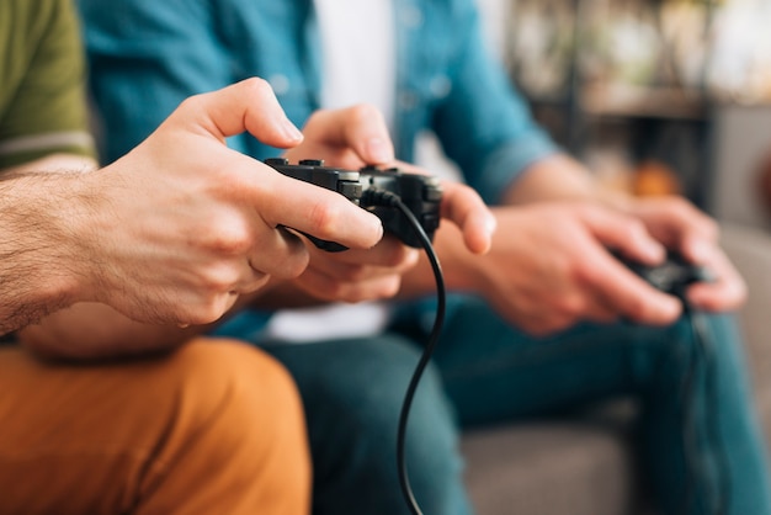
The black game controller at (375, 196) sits 79 cm from the camera.
